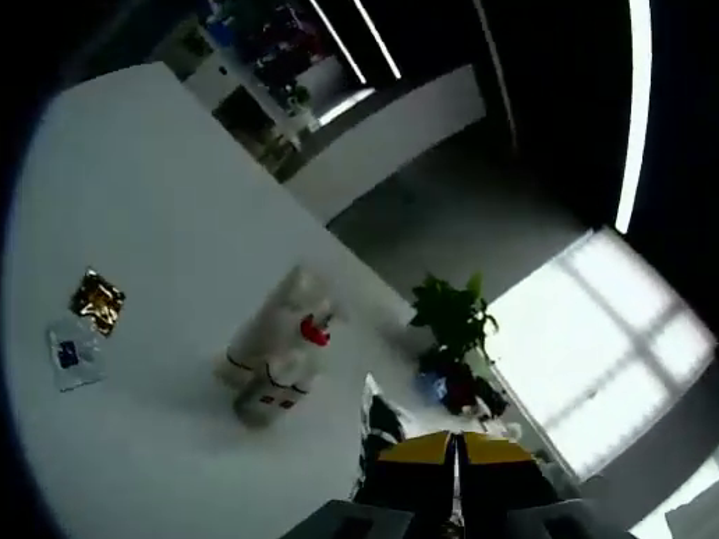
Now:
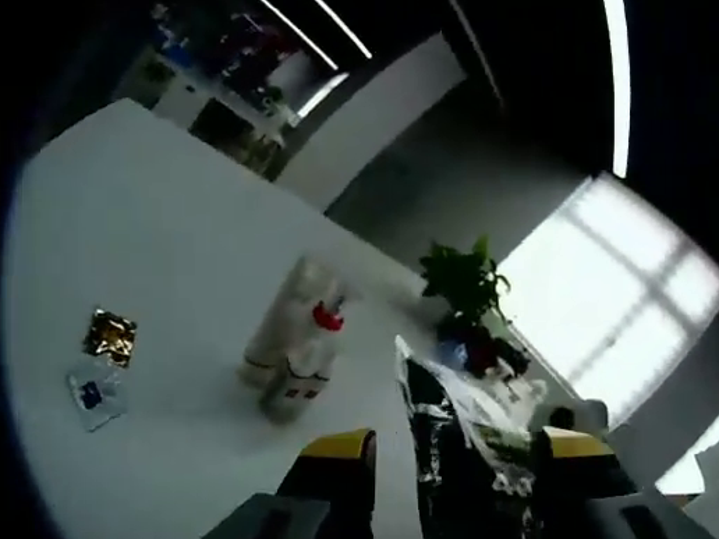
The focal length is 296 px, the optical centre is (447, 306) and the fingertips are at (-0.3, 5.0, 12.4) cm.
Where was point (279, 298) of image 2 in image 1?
[269, 304]
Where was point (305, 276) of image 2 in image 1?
[299, 285]
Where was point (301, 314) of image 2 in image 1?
[289, 322]
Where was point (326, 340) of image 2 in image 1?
[310, 354]
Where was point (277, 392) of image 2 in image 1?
[253, 395]
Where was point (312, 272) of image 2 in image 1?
[307, 282]
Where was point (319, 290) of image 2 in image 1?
[311, 301]
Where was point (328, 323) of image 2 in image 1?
[314, 337]
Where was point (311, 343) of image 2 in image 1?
[294, 354]
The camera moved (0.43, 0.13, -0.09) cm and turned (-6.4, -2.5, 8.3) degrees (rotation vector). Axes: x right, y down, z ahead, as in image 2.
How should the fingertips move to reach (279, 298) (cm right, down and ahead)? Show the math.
In image 1: (269, 304)
Lens distortion: too large to triangulate
Depth ≈ 26.7 cm
Right of the camera ≈ -17.2 cm
Down from the camera ≈ -0.8 cm
From the fingertips = (right, down, depth) - fingertips = (-17.2, -0.8, 26.7) - (-0.3, 5.0, 12.4) = (-16.9, -5.8, 14.3) cm
Between the fingers? no
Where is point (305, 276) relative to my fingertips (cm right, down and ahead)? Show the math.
In image 1: (299, 285)
Lens distortion: small
With the camera's turn undone = (299, 285) rotated by (6.4, 2.5, -8.3) degrees = (310, 273)
Parallax in x = 310 - 305 = 5 px, too small to triangulate
Depth ≈ 26.5 cm
Right of the camera ≈ -13.9 cm
Down from the camera ≈ -2.9 cm
From the fingertips = (right, down, depth) - fingertips = (-13.9, -2.9, 26.5) - (-0.3, 5.0, 12.4) = (-13.6, -7.9, 14.1) cm
Between the fingers? no
